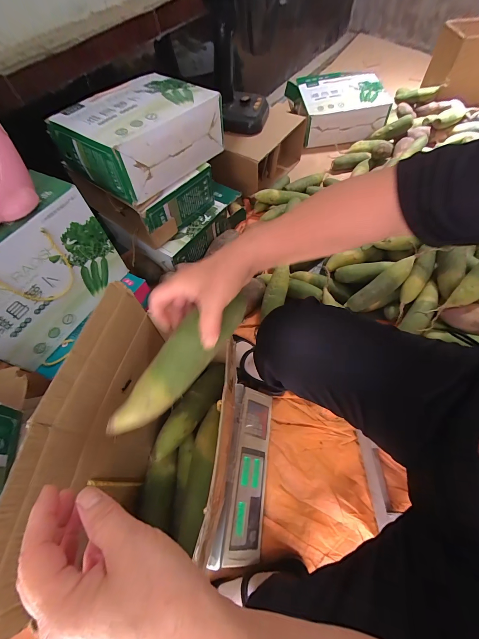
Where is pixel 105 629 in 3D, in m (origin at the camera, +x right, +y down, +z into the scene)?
(-0.068, 0.157, 0.136)

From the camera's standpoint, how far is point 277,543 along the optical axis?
559 mm

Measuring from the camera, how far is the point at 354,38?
6.117ft

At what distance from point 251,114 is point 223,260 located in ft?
3.393

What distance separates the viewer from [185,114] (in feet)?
2.119

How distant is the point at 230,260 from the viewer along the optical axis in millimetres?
289

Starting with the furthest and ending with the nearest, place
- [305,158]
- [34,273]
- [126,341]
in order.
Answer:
1. [305,158]
2. [34,273]
3. [126,341]

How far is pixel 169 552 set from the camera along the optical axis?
0.166 meters

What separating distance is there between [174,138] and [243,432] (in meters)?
0.723

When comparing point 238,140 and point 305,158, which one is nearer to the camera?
point 238,140

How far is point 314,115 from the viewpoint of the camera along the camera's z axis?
1.155m

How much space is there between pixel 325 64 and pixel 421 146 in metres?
1.200

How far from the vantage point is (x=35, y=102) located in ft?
2.280

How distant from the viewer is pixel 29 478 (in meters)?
0.248

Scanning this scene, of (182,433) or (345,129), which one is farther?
(345,129)

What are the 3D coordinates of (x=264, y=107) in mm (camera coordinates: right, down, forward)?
(101, -848, 1074)

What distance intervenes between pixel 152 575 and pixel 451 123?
1820 millimetres

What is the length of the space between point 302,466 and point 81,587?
21.89 inches

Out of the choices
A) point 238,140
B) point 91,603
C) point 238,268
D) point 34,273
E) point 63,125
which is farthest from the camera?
point 238,140

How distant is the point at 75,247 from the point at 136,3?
814 millimetres

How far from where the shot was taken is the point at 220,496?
0.515 meters

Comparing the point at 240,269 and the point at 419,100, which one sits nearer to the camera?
the point at 240,269

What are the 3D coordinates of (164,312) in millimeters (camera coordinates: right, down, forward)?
(-91, -8, 325)
